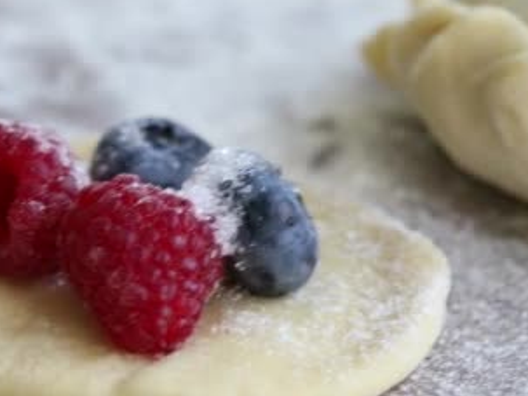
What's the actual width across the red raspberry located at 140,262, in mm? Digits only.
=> 22
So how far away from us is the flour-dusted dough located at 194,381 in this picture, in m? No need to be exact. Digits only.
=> 0.25
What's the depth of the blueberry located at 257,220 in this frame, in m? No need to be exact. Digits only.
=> 0.26
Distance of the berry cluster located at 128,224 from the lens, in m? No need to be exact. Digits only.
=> 0.25
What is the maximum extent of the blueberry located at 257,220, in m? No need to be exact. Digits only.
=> 0.02
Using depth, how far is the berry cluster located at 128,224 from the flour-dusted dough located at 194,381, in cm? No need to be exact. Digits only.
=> 2
